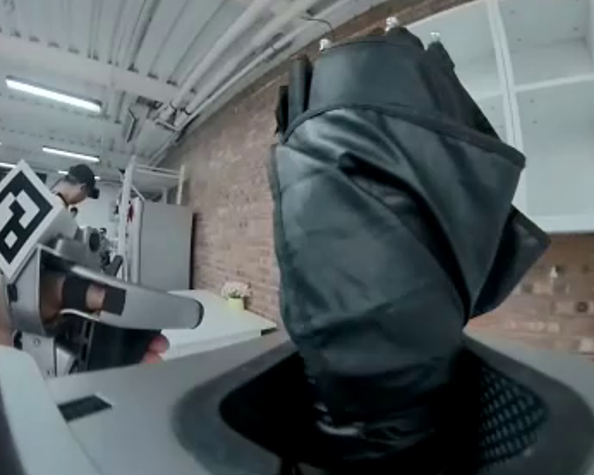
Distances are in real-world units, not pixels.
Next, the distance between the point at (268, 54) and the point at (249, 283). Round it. 1.6 m
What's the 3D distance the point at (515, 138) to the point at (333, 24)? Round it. 1.5 m
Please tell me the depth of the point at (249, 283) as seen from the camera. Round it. 1.8 m
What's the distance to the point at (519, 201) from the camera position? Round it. 0.4 m
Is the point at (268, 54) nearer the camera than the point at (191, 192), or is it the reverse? the point at (268, 54)
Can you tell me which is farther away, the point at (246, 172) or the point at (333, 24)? the point at (246, 172)
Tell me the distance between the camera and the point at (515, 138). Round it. 0.4 m
